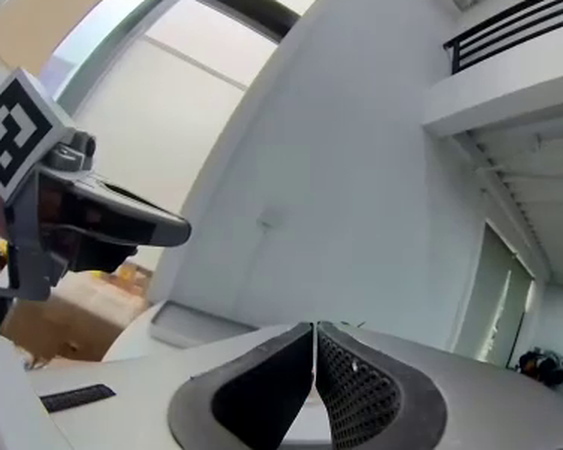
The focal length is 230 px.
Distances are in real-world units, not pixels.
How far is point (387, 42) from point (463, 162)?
127.6 centimetres

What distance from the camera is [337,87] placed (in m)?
1.215

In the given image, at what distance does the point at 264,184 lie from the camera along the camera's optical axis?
109.0 centimetres

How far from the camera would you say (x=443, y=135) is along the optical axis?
1448 mm

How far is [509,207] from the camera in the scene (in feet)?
6.154

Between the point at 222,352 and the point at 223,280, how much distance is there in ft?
3.302

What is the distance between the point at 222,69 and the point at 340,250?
1.401 meters

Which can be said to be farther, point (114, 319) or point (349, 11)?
point (349, 11)

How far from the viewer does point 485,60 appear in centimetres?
99.3

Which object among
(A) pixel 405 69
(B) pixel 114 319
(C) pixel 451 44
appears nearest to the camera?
(B) pixel 114 319

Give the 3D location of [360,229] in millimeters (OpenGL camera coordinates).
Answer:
(463, -29, -1280)

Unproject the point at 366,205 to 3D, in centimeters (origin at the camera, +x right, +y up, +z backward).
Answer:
(50.7, 11.6, -129.0)

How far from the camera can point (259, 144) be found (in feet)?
3.528

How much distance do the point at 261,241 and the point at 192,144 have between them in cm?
74.0

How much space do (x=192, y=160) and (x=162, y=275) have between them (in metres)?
0.695

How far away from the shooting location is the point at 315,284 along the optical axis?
1188mm

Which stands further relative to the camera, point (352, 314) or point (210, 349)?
point (352, 314)

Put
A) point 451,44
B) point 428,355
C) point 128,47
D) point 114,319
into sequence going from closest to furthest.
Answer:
1. point 428,355
2. point 114,319
3. point 128,47
4. point 451,44

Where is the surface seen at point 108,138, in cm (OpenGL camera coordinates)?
(-104.0, 49.5, -114.4)

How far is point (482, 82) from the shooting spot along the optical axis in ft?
3.312

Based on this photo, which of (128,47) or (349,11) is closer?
(128,47)

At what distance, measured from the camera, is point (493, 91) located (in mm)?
925

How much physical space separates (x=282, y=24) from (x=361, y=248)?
5.518ft
